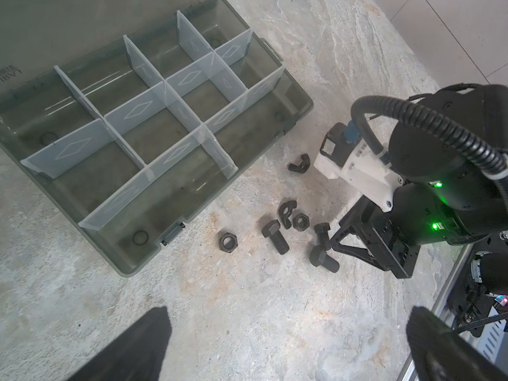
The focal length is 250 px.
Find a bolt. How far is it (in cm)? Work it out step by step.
Location: (319, 259)
Endpoints: (311, 249), (333, 272)
Size in the image = sqrt((333 - 311)^2 + (272 - 249)^2) = 32 px
Physical size: about 4.3 cm
Depth = focal length * physical size / size in the image = 250 * 4.3 / 32 = 33.6 cm
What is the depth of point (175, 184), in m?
0.314
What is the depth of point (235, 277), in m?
0.312
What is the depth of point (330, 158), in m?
0.275
